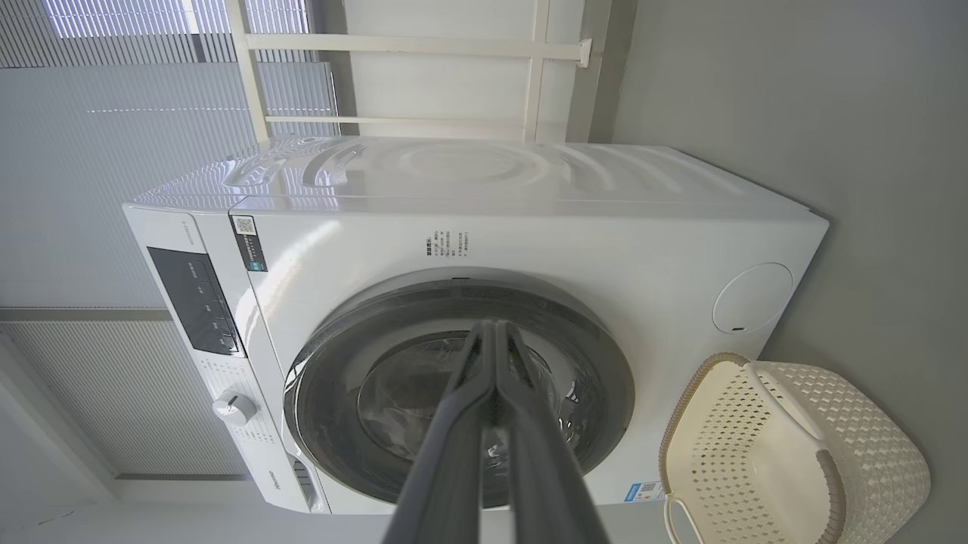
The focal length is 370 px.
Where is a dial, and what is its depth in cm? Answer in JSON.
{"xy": [234, 408], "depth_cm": 50.0}
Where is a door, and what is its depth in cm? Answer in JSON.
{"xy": [332, 393], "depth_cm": 46.3}
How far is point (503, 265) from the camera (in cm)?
40.9
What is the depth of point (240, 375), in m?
0.488
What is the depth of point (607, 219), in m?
0.386
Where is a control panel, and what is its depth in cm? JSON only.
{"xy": [197, 302], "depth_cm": 43.0}
